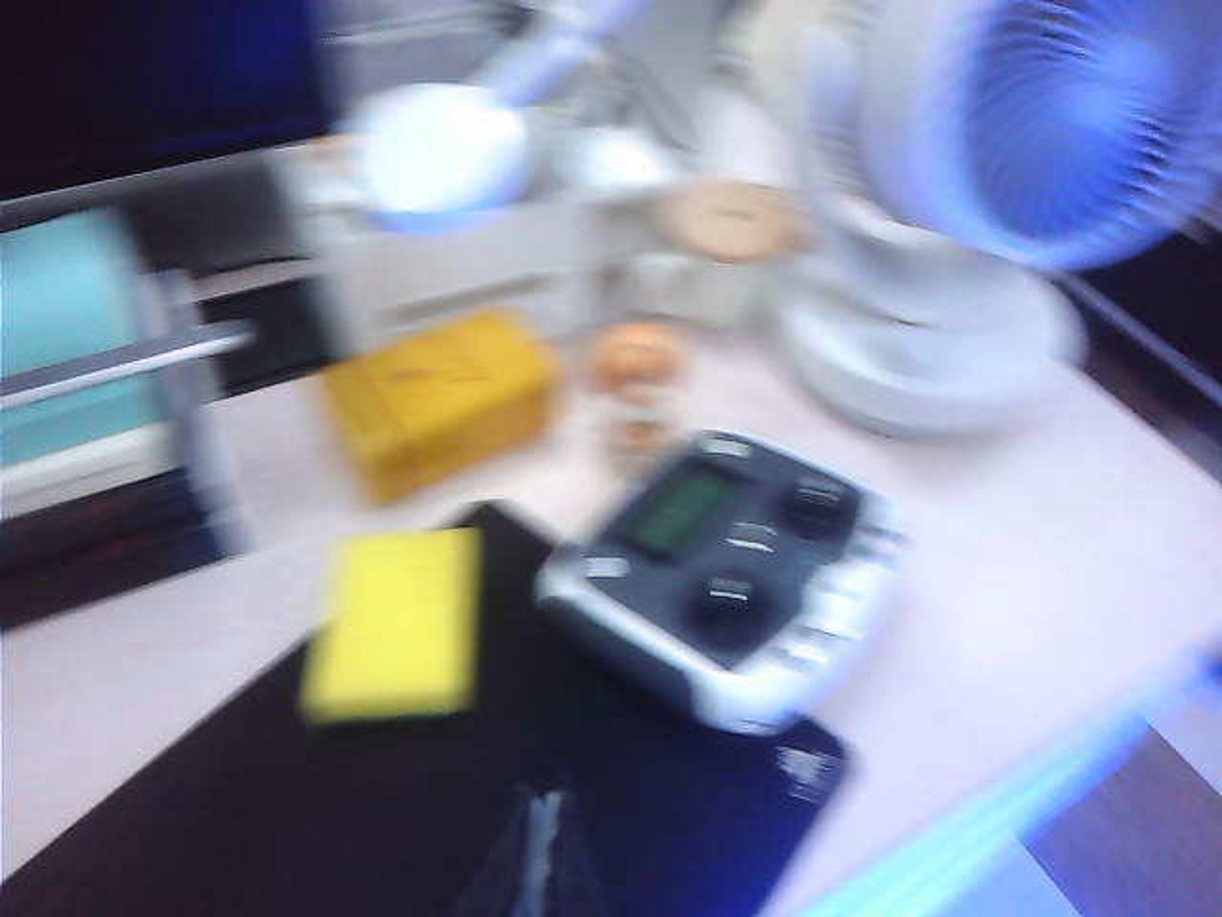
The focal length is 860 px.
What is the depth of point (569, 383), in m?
0.63
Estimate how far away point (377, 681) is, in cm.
42.7
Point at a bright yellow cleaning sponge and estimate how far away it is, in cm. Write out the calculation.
Location: (392, 654)
Endpoints: (389, 535), (389, 717)
Span in the image = 717 - 535 = 182 px
Actual span: about 10.0 cm
Distance = focal length * actual span / span in the image = 860 * 10.0 / 182 = 47.3 cm
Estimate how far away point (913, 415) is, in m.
0.58
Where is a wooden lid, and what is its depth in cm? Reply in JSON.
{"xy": [728, 220], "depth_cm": 64.1}
